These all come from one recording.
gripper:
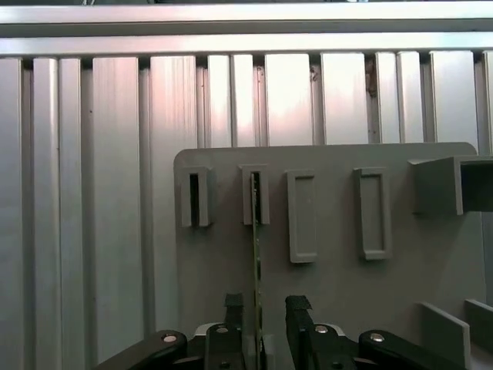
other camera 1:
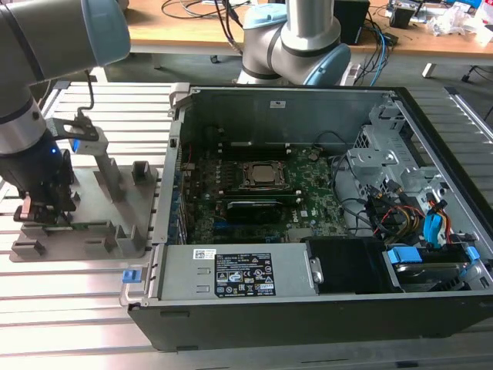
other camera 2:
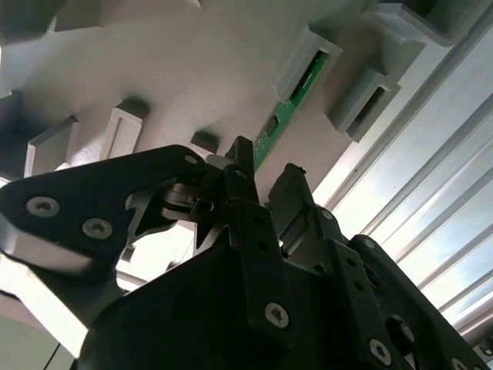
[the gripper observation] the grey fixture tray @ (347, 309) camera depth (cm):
20
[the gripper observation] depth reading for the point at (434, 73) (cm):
22
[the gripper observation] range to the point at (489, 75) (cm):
22
